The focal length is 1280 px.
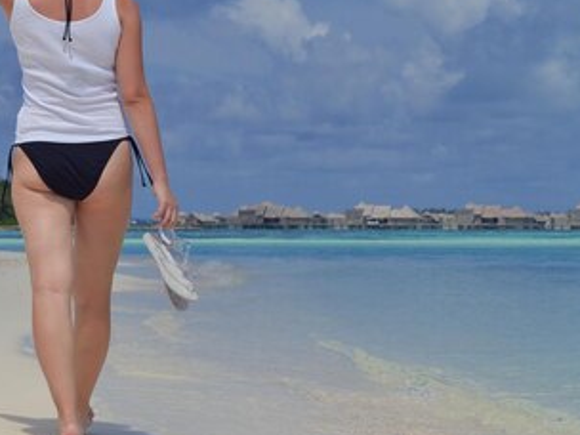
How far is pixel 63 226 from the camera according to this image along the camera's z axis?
468 cm

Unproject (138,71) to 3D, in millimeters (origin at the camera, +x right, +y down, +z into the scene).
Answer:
(-543, -525, 4636)

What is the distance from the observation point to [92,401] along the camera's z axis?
6.26 meters

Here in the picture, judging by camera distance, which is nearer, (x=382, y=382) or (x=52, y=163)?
(x=52, y=163)

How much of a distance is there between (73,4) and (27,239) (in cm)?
85

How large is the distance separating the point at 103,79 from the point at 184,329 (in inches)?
298

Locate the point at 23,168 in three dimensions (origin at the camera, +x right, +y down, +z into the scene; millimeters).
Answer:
(-948, -175, 4659)

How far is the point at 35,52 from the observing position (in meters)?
4.62

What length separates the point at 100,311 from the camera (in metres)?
4.90

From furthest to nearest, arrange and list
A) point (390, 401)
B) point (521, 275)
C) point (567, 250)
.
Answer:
point (567, 250), point (521, 275), point (390, 401)

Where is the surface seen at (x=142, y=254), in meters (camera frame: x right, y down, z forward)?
(-5.25, 1.32, 46.20)

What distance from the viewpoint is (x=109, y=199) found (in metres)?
4.65

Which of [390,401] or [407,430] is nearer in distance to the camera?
[407,430]

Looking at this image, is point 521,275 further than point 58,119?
Yes

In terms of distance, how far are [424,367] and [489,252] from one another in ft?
148

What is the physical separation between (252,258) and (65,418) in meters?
37.1

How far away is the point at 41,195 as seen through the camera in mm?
4660

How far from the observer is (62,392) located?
15.2ft

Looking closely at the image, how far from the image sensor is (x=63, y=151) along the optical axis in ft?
15.1

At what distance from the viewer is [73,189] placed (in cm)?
463

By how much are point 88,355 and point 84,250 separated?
444mm

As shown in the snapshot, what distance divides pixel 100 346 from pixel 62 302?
357 millimetres

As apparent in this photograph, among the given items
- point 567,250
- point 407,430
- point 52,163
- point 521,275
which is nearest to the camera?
point 52,163
